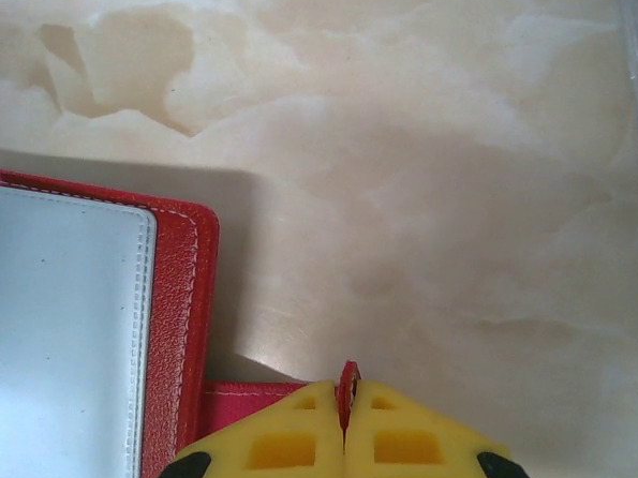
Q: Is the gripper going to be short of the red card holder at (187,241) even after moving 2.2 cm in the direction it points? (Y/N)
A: N
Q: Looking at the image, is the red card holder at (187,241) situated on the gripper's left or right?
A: Left
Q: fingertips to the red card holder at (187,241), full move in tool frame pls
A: 3.3 cm left / 3.6 cm up / 1.0 cm forward
